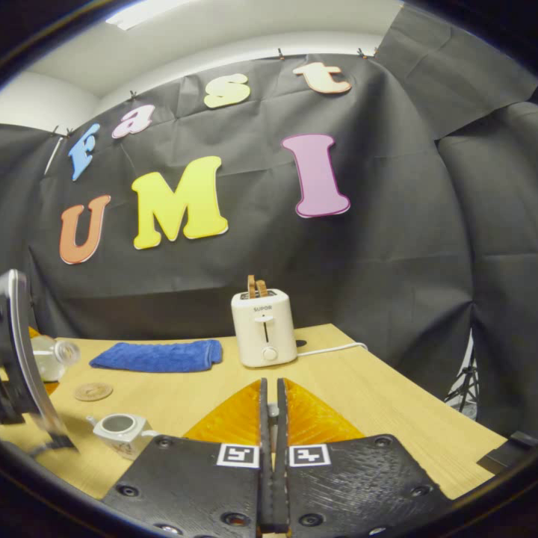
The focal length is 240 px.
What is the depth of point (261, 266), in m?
0.693
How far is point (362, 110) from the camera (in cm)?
61.6
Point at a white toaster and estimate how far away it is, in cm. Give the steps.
Pixel: (262, 326)
Edge pixels: (235, 332), (292, 323)
Span in pixels = sqrt((292 - 235)**2 + (332 - 323)**2) = 58 px
Physical span ~ 12.1 cm
Depth = focal length * physical span / span in pixels = 240 * 12.1 / 58 = 50.1 cm
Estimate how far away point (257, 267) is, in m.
0.694
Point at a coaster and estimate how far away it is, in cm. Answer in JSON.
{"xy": [93, 391], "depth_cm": 32.2}
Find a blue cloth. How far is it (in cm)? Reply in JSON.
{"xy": [158, 356], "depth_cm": 52.2}
